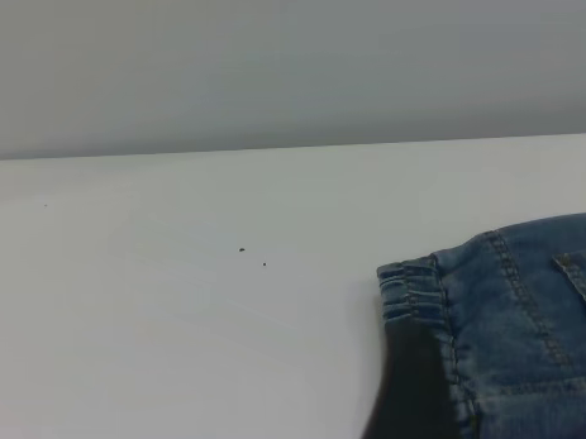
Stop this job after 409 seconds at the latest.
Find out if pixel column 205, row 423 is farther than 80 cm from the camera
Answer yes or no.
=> no
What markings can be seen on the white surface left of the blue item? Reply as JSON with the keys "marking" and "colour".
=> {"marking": "small specks", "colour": "dark"}
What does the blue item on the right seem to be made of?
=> Denim fabric
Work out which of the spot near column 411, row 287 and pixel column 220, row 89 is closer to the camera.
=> spot near column 411, row 287
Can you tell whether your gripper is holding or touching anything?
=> A blurred dark shape, probably a gripper finger, is in front of the blue item, but it isn't clear whether it is touching it.
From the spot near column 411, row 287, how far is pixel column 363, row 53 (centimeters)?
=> 22.7
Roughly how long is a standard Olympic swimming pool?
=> A standard Olympic swimming pool is 50 metres long.
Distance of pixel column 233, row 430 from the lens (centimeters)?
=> 39.2
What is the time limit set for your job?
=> 409 seconds
